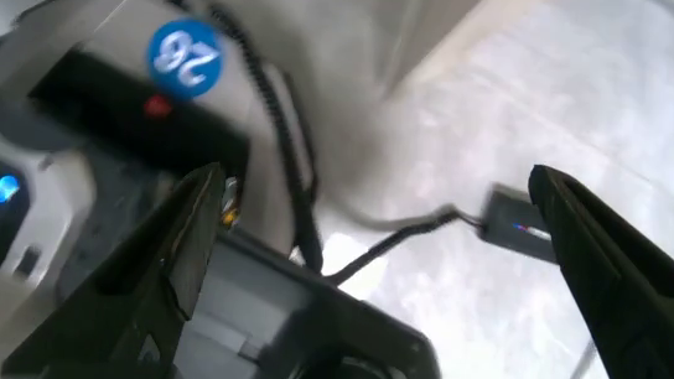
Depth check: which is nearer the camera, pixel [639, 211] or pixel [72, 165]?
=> pixel [72, 165]
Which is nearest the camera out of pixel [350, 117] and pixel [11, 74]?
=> pixel [11, 74]
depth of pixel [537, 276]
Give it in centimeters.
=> 80.8cm
